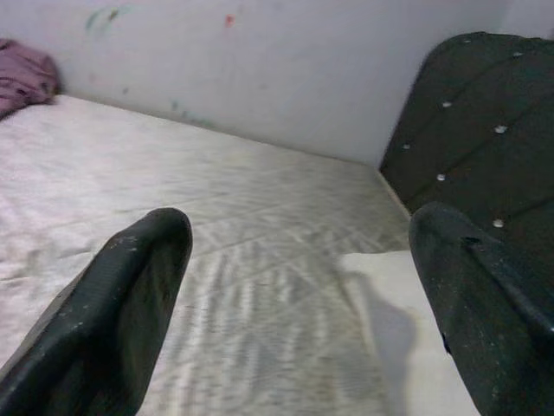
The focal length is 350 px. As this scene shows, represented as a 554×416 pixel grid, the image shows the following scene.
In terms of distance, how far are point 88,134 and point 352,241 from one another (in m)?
0.822

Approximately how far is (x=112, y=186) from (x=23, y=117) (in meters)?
0.459

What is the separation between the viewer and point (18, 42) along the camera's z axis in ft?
3.963

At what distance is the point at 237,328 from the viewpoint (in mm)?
570

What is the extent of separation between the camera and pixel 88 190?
0.796 meters

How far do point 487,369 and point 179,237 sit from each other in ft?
0.251

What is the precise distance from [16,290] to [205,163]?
621 mm

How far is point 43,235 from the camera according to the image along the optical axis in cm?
64.0

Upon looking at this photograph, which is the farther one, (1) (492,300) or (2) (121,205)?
(2) (121,205)

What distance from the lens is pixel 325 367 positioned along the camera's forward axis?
55.2 cm

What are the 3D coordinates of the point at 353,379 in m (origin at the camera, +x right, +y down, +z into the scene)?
(0.115, 0.267, 0.547)

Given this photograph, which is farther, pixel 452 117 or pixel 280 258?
pixel 452 117

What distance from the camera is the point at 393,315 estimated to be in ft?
1.802

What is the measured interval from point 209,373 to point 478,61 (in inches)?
39.25

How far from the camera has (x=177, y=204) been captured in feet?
2.724

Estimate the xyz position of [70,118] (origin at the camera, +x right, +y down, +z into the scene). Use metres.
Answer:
(-0.660, -0.283, 1.106)

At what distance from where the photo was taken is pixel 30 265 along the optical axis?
22.61 inches

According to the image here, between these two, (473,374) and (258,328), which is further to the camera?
(258,328)

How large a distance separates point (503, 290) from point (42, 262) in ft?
2.246

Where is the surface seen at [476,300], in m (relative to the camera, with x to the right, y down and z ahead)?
(0.040, 0.019, 0.071)

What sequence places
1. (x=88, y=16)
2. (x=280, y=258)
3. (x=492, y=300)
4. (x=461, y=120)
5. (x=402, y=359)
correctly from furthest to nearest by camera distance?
1. (x=88, y=16)
2. (x=461, y=120)
3. (x=280, y=258)
4. (x=402, y=359)
5. (x=492, y=300)

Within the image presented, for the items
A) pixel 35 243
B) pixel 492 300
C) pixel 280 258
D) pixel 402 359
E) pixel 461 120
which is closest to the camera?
pixel 492 300

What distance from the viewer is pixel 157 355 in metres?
0.082
